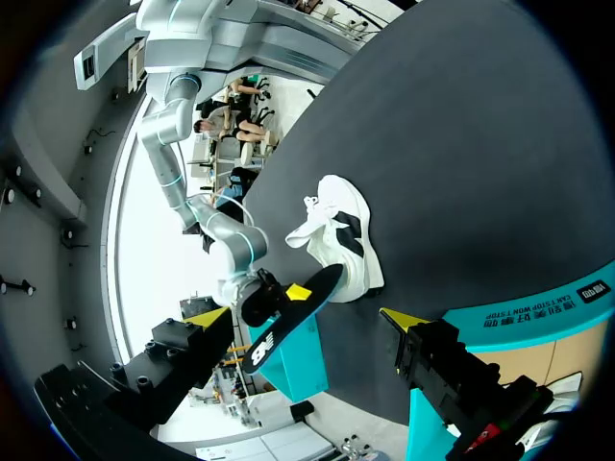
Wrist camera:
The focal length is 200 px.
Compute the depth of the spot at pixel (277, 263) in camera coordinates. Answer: roughly 841 millimetres
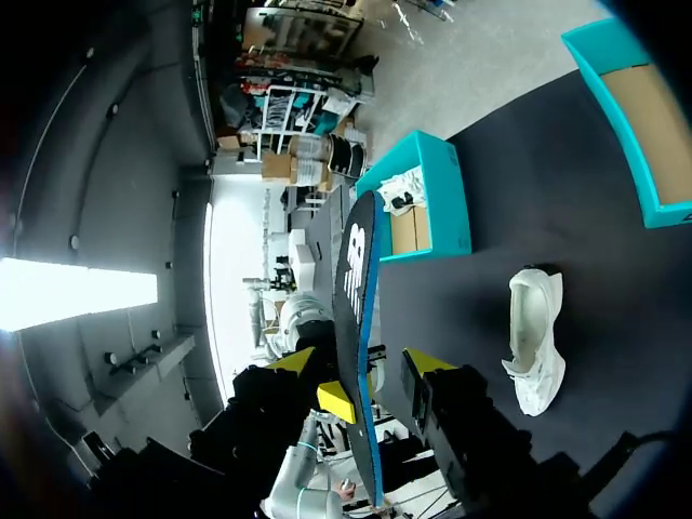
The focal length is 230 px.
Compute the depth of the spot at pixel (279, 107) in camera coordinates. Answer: roughly 2615 millimetres
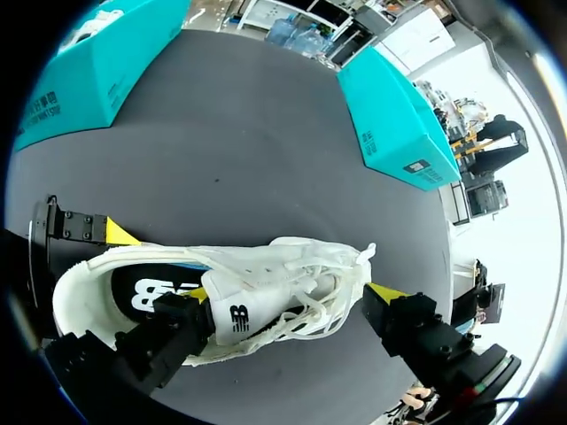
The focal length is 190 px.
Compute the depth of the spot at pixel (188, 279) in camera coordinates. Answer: roughly 121 millimetres
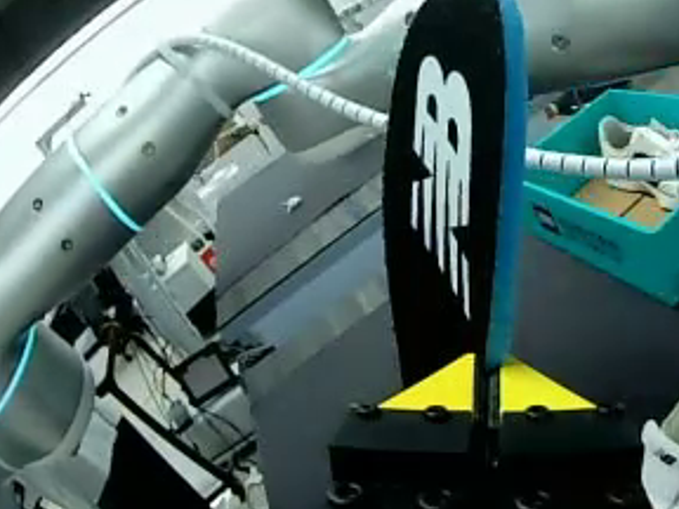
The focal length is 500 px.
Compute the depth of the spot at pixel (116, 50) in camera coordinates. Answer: roughly 4148 millimetres
